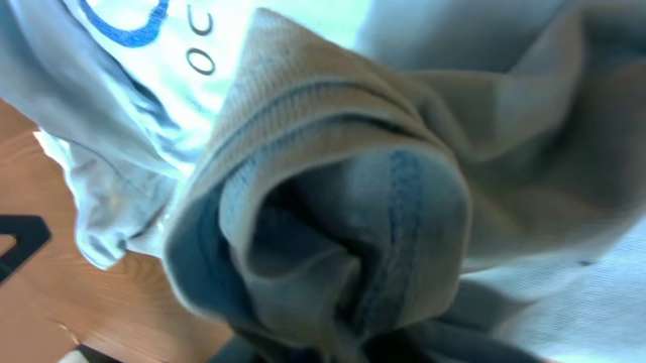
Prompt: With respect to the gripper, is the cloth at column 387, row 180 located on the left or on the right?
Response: right

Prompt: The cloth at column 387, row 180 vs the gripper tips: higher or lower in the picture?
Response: higher

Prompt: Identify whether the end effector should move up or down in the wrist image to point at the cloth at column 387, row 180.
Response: up

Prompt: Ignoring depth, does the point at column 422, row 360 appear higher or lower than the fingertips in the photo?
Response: lower

